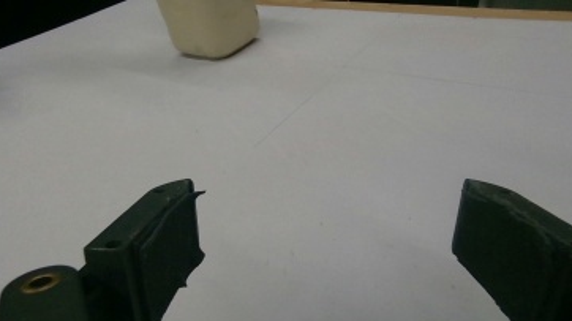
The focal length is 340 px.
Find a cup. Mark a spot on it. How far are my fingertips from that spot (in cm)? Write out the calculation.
Where the fingertips would meet: at (324, 216), depth ≈ 11.2 cm
Cup: at (207, 27), depth ≈ 33.3 cm
Forward = object depth - fingertip depth = 33.3 - 11.2 = 22.1 cm
Right of the fingertips ≈ -9.6 cm
Down from the fingertips ≈ -16.7 cm
Total distance = √(forward² + right² + down²) = √(22.1² + (-9.6)² + (-16.7)²) = 29.3 cm
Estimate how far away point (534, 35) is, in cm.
30.9
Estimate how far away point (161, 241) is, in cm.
7.6
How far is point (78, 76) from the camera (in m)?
0.377
